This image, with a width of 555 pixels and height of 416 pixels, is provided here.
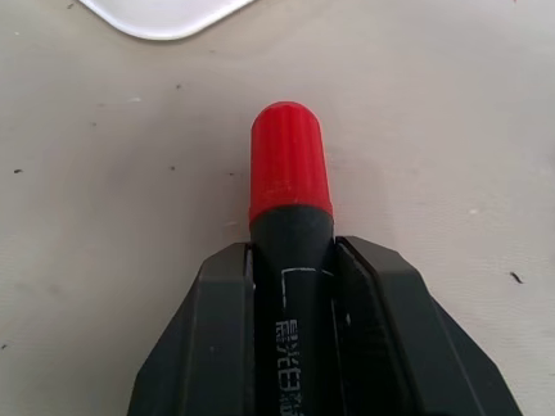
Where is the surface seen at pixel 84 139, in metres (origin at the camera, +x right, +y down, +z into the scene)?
(-0.050, -0.018, 0.128)

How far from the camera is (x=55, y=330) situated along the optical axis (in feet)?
0.326

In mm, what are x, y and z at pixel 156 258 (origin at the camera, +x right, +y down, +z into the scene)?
(-27, 11, 109)

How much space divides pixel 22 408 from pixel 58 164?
0.059 meters

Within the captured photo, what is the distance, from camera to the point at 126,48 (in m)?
0.148

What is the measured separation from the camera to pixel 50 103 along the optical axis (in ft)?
0.441

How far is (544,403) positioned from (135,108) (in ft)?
0.381

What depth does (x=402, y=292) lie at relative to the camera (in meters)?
0.072

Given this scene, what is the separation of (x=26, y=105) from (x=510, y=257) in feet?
0.422

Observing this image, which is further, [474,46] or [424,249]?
[474,46]

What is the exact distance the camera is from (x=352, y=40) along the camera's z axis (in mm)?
156

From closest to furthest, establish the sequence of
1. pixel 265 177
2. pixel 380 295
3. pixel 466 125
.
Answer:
pixel 380 295 < pixel 265 177 < pixel 466 125

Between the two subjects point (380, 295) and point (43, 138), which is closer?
point (380, 295)

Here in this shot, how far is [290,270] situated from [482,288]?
0.049m

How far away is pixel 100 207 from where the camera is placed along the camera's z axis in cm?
11.6

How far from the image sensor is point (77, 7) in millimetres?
157

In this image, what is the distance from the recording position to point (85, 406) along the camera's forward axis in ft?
0.298
